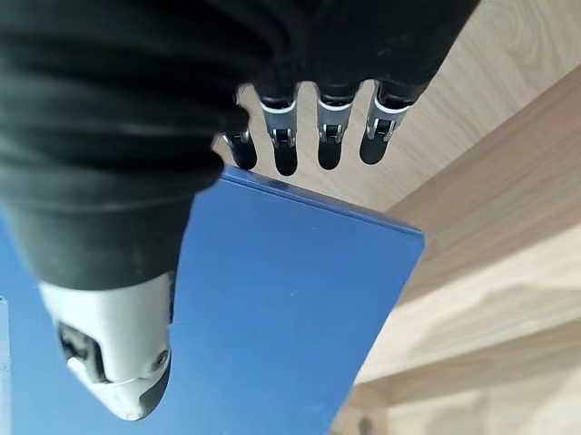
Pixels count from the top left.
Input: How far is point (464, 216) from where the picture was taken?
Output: 381 millimetres
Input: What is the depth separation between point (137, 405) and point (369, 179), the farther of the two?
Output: 392 millimetres
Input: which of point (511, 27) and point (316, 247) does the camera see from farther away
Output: Point (511, 27)
